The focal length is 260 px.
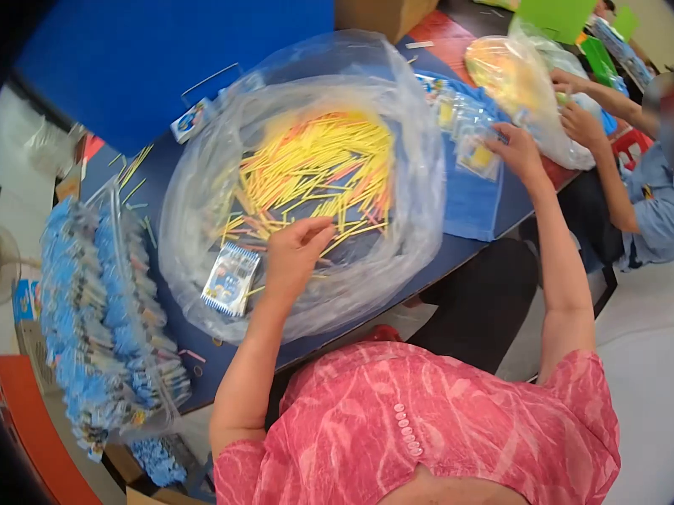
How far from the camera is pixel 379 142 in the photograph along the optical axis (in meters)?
0.438

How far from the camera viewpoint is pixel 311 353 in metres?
0.403

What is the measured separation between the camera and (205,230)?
430mm

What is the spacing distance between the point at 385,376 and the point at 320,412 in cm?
9.3

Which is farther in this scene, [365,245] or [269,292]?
[365,245]

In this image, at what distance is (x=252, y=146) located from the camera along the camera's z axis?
0.451 meters

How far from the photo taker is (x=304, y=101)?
407mm

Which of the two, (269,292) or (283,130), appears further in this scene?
(283,130)

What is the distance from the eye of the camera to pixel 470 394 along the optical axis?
223mm

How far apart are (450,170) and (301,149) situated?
0.273 m

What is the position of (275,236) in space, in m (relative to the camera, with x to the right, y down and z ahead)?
(-0.078, -0.020, 0.324)

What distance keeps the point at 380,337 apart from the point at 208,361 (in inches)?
24.62

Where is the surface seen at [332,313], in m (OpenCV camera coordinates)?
(-0.006, 0.087, 0.364)

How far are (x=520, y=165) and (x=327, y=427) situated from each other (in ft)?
1.423

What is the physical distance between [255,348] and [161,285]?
28.9 cm

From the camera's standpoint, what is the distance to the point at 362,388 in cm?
28.7

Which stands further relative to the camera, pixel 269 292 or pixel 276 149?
pixel 276 149

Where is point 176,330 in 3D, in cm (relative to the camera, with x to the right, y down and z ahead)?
(-30.9, 14.5, 40.7)

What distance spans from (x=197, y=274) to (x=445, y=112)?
0.558 meters

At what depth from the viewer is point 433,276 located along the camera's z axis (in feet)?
1.359

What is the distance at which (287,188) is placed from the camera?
0.445 meters
